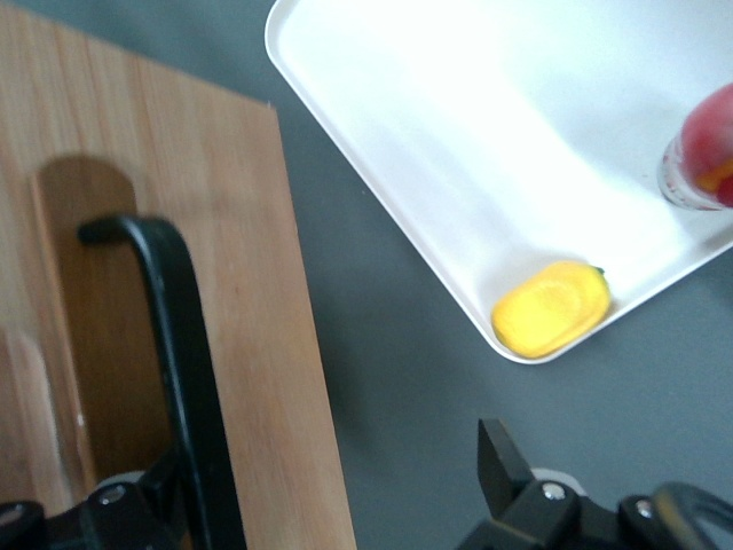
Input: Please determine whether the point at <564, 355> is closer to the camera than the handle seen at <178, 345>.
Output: No.
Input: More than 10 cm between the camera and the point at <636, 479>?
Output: Yes.
